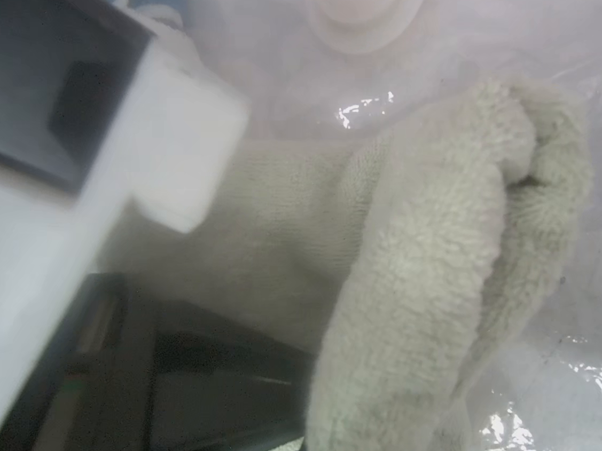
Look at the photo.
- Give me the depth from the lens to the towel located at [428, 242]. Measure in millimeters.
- 68 millimeters
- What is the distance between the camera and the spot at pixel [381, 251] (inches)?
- 2.9 inches
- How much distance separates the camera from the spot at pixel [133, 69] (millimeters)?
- 63 millimeters
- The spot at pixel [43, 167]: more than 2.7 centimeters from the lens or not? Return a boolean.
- True
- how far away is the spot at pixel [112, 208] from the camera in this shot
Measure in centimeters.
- 6.8 centimeters
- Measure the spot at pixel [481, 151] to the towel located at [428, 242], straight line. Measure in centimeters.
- 2.0 centimeters
